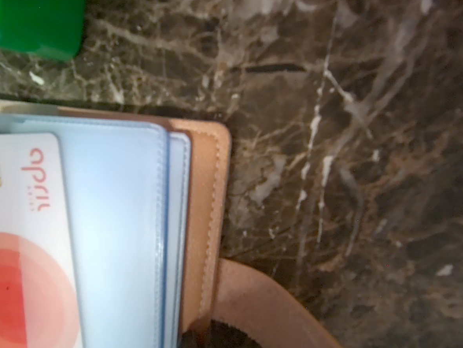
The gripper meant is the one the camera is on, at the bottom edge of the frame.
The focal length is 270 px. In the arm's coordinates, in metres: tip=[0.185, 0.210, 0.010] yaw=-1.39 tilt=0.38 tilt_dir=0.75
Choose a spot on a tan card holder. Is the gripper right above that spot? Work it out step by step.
Tan card holder: pixel (233, 294)
Going straight down, the gripper lands at: (198, 342)
Offset right in the picture ~ 0.013 m
Offset up in the picture ~ 0.020 m
Picture right, in the arm's axes = (cos(yaw), sin(yaw)) = (cos(-1.39), sin(-1.39)) = (0.180, -0.984)
Picture up, in the arm's axes = (-sin(yaw), cos(yaw)) = (0.984, 0.180)
Move = offset right * picture right + offset up * picture up = 0.013 * (0.180, -0.984) + 0.020 * (0.984, 0.180) = (0.022, -0.009) m
Goal = tip + move = (0.185, 0.210) + (0.022, -0.009) = (0.207, 0.201) m
Distance to move = sqrt(0.022**2 + (-0.009)**2) = 0.024 m
Lined up (within 0.02 m)? 0.024 >= 0.02, so no
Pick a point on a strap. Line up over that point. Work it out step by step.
Strap: pixel (254, 304)
Going straight down, the gripper lands at: (198, 342)
Offset right in the picture ~ 0.019 m
Offset up in the picture ~ 0.017 m
Picture right, in the arm's axes = (cos(yaw), sin(yaw)) = (cos(-1.39), sin(-1.39)) = (0.180, -0.984)
Picture up, in the arm's axes = (-sin(yaw), cos(yaw)) = (0.984, 0.180)
Move = offset right * picture right + offset up * picture up = 0.019 * (0.180, -0.984) + 0.017 * (0.984, 0.180) = (0.020, -0.016) m
Goal = tip + move = (0.185, 0.210) + (0.020, -0.016) = (0.205, 0.194) m
Distance to move = sqrt(0.020**2 + (-0.016)**2) = 0.026 m
Already lined up (within 0.02 m)? 0.026 >= 0.02, so no
